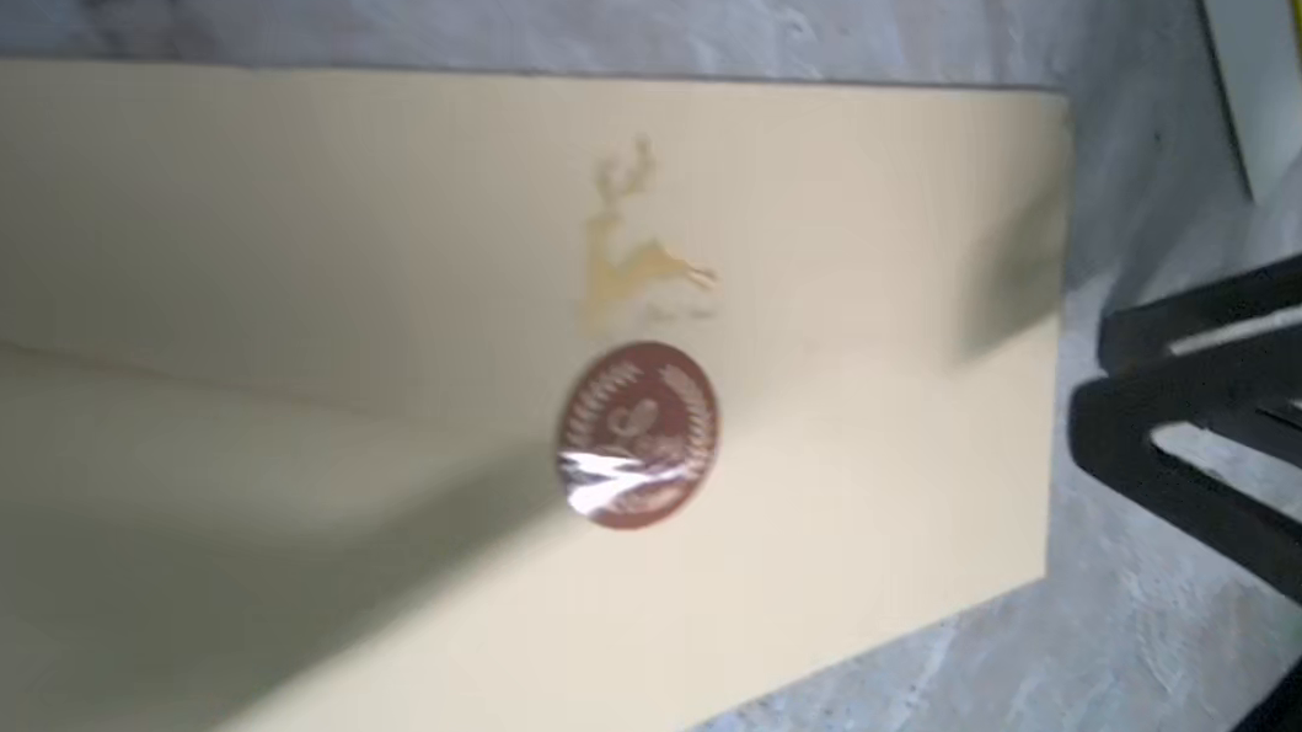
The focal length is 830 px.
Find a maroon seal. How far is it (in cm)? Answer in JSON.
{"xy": [636, 436], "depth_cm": 14.1}
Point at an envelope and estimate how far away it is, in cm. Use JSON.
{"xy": [223, 356], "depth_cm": 10.6}
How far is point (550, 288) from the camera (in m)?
0.128
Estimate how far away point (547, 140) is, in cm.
12.5
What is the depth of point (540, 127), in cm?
12.4
